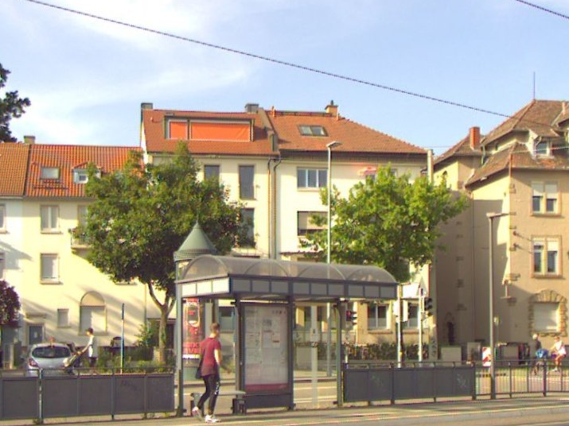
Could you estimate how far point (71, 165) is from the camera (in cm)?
4880

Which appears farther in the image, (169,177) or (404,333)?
(404,333)

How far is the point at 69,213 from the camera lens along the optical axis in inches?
1869

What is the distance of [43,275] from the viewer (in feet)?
152

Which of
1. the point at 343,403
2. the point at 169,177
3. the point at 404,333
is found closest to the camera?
the point at 343,403

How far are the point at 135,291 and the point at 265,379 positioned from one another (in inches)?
1281

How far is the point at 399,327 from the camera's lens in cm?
4937

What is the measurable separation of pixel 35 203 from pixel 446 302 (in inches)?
1200

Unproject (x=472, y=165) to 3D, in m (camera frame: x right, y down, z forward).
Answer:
(13.17, -3.07, 59.15)

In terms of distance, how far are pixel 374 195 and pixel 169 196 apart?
1065cm

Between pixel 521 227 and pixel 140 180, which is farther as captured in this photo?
pixel 521 227

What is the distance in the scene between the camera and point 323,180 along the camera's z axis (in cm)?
5179

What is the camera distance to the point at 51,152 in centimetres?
5069

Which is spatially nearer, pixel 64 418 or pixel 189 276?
pixel 64 418

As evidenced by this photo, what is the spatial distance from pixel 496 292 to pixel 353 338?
11.9 m

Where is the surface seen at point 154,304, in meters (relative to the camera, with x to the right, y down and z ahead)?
(-8.02, 5.39, 47.78)

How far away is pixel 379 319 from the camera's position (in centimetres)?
4950

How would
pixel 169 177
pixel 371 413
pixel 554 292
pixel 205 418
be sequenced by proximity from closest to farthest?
pixel 205 418, pixel 371 413, pixel 169 177, pixel 554 292

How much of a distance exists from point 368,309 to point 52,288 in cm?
2056

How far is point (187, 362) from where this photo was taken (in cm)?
1349

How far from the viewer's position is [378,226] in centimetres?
3983

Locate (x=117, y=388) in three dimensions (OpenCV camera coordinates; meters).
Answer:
(-3.13, 3.14, 14.25)

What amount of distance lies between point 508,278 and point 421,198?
54.6ft
